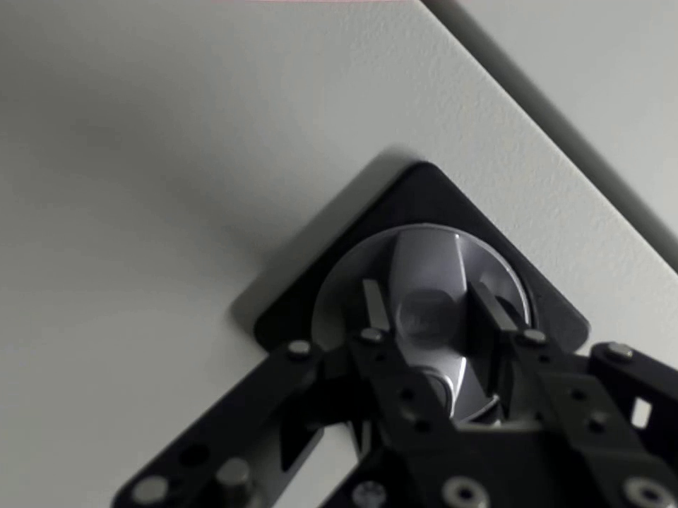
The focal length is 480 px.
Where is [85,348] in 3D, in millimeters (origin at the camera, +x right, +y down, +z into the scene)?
(-93, 35, 176)

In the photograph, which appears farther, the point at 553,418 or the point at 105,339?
the point at 105,339

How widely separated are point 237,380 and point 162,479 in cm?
10.6

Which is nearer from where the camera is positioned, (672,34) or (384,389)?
(384,389)

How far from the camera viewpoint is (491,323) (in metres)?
0.14

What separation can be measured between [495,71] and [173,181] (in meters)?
0.12

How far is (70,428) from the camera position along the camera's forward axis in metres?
0.18

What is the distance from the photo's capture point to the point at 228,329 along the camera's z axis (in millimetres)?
179

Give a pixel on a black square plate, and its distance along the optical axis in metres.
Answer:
(424, 190), 0.171 metres

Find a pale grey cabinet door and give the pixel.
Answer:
(96, 282)

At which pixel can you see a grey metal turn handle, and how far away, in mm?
[427, 257], 165 mm

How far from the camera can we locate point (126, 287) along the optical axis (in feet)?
0.57

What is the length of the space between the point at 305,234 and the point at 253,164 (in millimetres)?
31

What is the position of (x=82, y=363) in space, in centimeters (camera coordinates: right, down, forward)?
(-9.5, 4.1, 17.7)

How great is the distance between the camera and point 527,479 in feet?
0.27

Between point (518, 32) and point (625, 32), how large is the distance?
0.115 feet

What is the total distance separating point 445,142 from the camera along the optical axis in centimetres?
17.2

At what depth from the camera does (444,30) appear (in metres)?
0.17

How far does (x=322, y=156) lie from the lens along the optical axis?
0.17m
